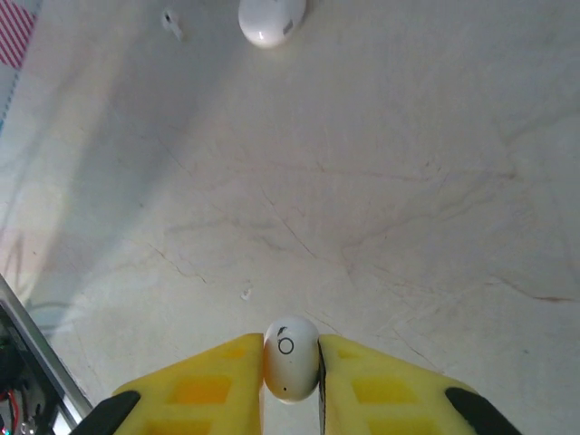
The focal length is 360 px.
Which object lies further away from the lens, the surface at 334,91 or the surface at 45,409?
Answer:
surface at 45,409
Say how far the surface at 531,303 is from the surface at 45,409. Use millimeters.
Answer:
401
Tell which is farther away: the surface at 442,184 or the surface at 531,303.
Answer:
surface at 442,184
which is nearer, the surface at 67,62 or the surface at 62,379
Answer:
surface at 62,379
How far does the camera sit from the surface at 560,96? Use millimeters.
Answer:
152
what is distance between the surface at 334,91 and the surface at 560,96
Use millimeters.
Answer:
111
